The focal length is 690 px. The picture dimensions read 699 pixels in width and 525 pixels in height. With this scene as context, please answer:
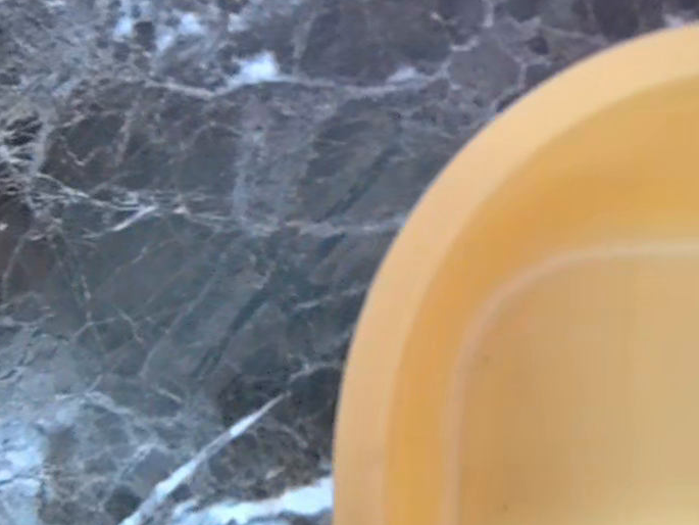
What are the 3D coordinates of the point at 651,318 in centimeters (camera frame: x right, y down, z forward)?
(5.8, 1.0, 13.5)

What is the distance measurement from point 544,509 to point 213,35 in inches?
4.52

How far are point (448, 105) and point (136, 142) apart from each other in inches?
2.72

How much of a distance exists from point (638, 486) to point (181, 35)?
128 mm

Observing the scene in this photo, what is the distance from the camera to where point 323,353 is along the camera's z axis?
144 mm

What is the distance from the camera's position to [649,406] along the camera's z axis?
0.440 feet

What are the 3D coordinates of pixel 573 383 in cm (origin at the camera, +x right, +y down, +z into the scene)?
(4.3, 2.2, 13.5)

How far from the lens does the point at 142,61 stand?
0.498 feet

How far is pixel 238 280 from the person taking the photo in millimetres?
147

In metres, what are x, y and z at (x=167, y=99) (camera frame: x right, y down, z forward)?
(-0.041, -0.034, 0.151)

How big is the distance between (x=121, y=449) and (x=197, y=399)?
1.9 centimetres

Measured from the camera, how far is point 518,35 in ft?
0.478

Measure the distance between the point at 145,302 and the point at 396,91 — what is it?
0.069 meters

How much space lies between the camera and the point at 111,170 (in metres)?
0.151

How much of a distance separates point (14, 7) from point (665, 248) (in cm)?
15.0

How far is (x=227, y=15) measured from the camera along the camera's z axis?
151mm

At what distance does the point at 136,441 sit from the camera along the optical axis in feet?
0.480

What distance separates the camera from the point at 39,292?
0.150m
